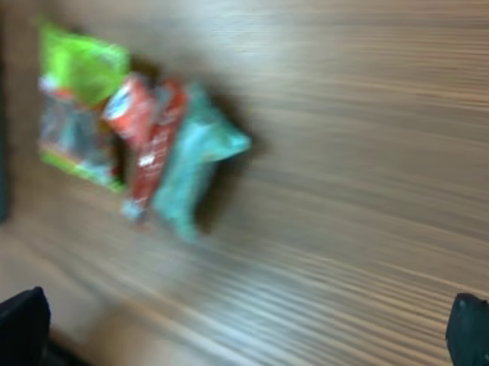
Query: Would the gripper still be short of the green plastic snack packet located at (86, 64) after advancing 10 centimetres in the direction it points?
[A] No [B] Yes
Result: B
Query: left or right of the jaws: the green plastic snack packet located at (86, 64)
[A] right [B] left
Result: B
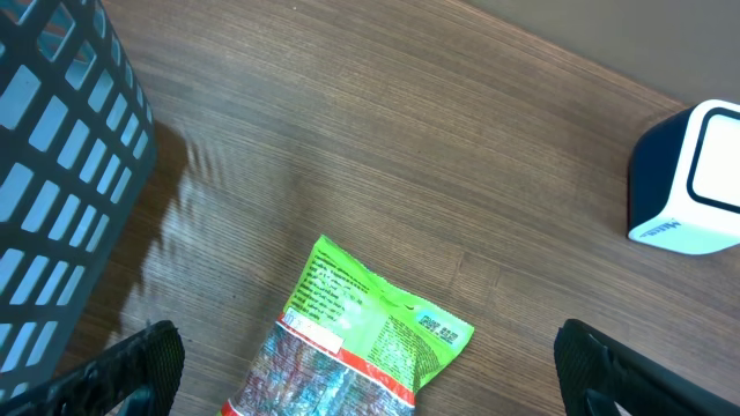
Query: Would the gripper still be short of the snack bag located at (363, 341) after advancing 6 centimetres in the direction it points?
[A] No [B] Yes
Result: B
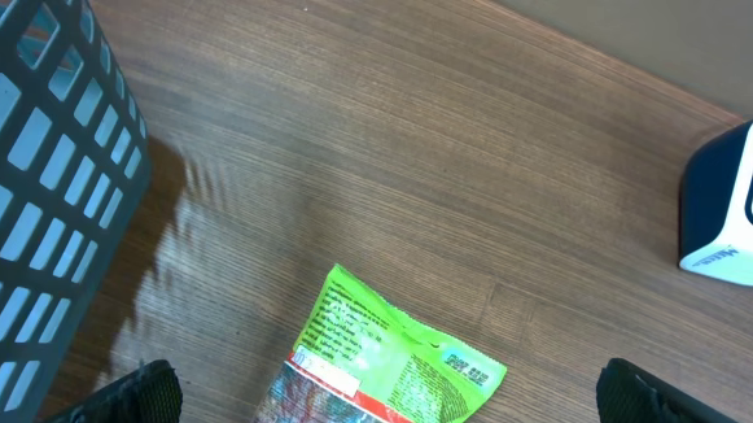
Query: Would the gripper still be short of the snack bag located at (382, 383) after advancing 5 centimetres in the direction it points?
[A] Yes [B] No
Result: A
